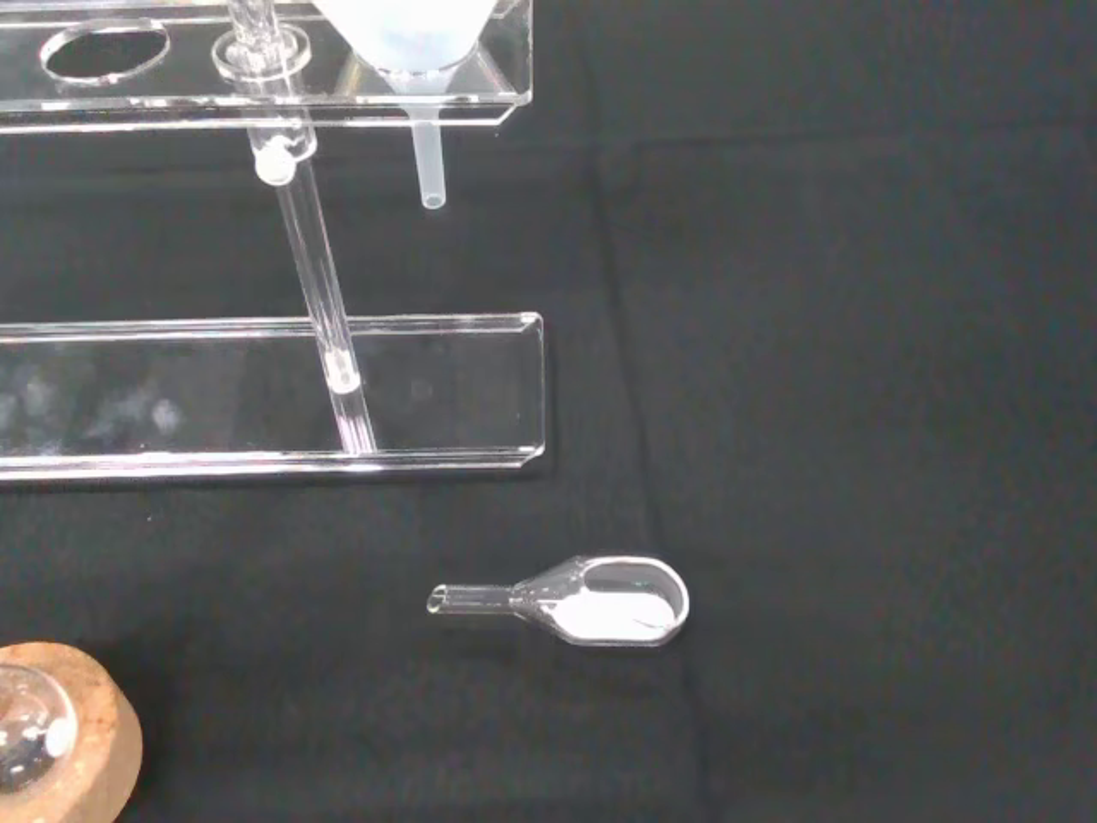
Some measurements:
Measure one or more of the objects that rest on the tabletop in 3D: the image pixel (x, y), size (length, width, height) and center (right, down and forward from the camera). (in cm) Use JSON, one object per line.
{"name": "glass weighing funnel", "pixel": [607, 600], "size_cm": [10.6, 3.1, 1.8], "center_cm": [0.4, 8.0, 42.9]}

